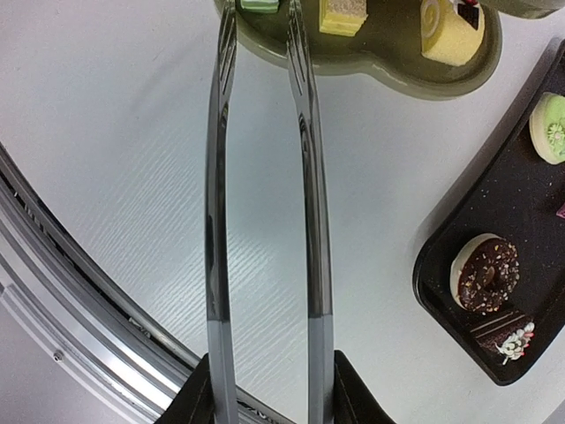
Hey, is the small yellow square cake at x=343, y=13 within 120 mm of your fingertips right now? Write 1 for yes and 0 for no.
0

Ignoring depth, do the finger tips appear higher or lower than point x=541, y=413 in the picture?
Higher

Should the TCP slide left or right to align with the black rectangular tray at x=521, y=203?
Right

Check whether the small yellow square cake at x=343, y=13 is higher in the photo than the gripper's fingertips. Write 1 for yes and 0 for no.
1

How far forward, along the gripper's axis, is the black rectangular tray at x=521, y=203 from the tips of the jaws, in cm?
14.2 cm

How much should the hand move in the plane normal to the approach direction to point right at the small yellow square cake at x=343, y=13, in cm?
4.6 cm right; 13.0 cm up

